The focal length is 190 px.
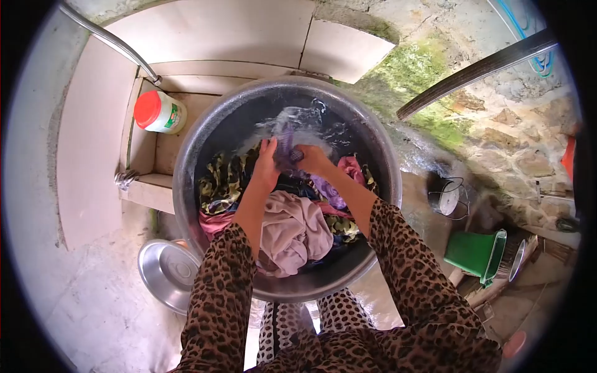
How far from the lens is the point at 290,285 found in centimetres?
61.8

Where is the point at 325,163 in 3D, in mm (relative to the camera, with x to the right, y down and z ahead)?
(67, -27, 450)

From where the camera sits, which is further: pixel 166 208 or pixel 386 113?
pixel 386 113

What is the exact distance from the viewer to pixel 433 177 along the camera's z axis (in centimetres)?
116.2

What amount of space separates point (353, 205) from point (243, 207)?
225 millimetres

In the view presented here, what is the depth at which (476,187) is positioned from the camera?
152.0 centimetres

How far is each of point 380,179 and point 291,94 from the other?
0.381m

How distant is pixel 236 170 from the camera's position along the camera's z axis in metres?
0.510

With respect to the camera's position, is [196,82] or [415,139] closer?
[196,82]

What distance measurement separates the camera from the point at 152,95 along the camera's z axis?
0.569 metres

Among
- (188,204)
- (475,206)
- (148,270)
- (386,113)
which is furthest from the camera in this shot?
(475,206)

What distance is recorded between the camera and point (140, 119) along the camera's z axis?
1.877ft

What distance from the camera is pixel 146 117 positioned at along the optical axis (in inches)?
22.57

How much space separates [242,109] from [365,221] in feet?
1.689

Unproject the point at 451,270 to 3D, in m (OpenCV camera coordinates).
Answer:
(1.609, 0.989, 1.317)

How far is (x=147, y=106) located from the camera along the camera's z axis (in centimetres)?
56.3

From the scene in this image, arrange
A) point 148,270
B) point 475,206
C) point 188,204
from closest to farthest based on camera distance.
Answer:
point 188,204 < point 148,270 < point 475,206

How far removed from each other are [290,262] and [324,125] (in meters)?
0.416

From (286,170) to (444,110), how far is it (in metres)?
0.740

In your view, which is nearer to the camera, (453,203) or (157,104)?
(157,104)

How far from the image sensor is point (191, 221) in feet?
1.647

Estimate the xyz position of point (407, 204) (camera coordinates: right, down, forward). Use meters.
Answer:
(0.832, 0.221, 1.254)

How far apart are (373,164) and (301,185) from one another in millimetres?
244
